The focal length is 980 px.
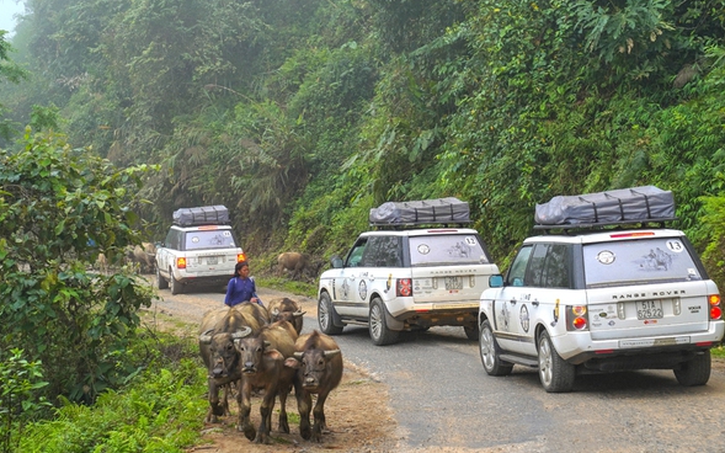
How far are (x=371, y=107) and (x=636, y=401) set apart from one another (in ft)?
79.7

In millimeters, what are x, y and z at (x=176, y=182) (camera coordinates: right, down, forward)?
(-7542, -1776, 40191)

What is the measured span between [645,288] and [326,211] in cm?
2248

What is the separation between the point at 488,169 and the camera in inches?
880

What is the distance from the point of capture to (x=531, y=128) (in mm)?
21633

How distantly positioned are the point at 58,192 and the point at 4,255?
1295 millimetres

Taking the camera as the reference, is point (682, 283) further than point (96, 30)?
No

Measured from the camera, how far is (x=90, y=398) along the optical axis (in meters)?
14.0

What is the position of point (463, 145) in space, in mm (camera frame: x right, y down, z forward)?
(2422, -1935, 23495)

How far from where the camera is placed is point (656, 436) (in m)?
8.39

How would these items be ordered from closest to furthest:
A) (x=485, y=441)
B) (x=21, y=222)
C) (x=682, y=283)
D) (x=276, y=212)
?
(x=485, y=441), (x=682, y=283), (x=21, y=222), (x=276, y=212)

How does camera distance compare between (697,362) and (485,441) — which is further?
(697,362)

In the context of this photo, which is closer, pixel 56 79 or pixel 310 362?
pixel 310 362

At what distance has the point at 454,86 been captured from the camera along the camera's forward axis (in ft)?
82.7

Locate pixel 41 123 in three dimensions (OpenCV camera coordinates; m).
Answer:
(-9.78, -3.13, 30.27)

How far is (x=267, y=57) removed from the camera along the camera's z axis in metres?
44.3

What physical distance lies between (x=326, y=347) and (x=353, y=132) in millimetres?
26532

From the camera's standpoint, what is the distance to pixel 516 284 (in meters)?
12.1

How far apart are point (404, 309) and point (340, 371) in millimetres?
5665

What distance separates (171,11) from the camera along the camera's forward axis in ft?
135

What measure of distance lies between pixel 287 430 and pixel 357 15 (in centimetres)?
2985

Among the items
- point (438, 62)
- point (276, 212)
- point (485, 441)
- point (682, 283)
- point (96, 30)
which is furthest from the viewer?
point (96, 30)

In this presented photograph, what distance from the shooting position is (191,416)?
10.4 metres
